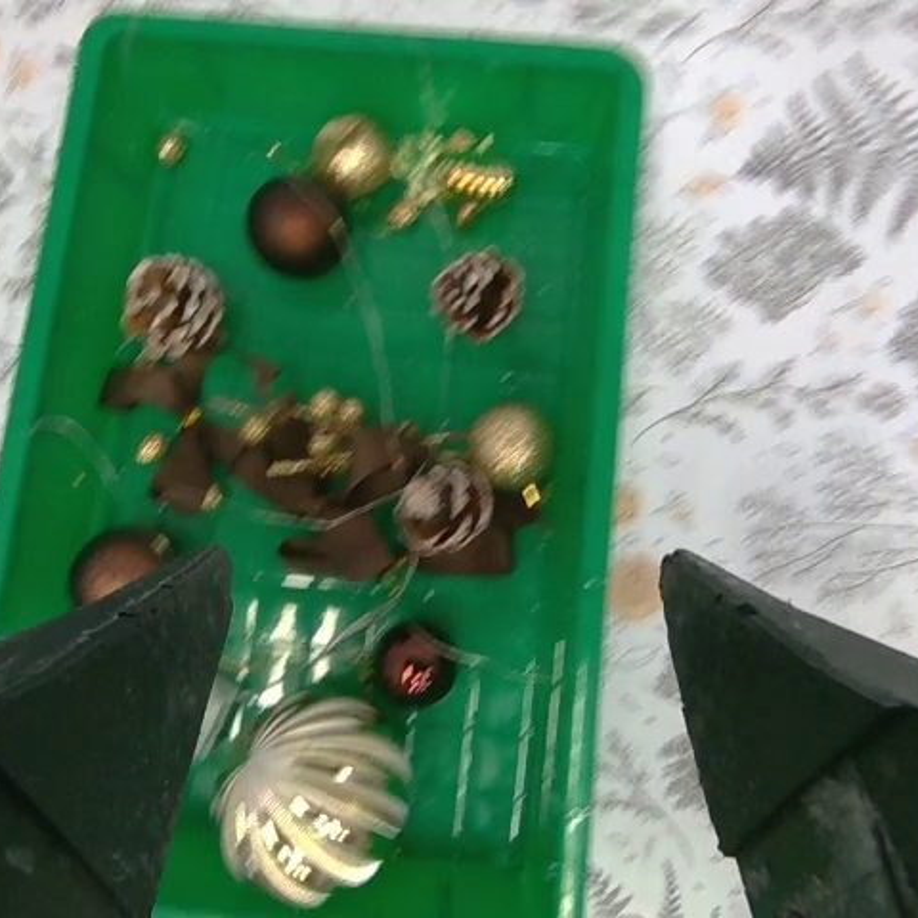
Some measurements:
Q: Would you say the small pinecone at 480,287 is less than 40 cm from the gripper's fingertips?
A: yes
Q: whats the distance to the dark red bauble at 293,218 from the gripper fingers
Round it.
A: 23 cm
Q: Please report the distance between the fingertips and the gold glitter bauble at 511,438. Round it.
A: 17 cm
